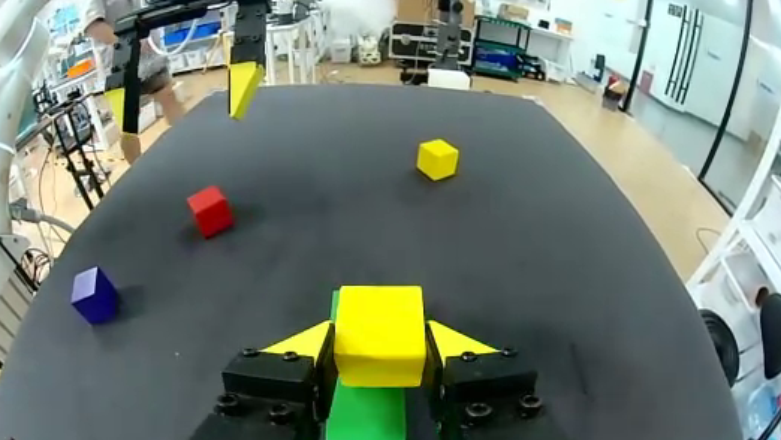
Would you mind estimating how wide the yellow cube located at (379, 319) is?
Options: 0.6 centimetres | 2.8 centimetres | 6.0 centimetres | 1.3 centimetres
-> 2.8 centimetres
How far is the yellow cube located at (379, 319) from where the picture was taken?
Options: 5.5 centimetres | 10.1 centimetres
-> 10.1 centimetres
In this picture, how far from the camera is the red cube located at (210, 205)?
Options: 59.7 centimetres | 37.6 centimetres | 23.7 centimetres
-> 23.7 centimetres
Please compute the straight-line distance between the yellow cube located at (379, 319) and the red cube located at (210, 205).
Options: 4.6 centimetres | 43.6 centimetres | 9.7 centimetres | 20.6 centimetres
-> 20.6 centimetres
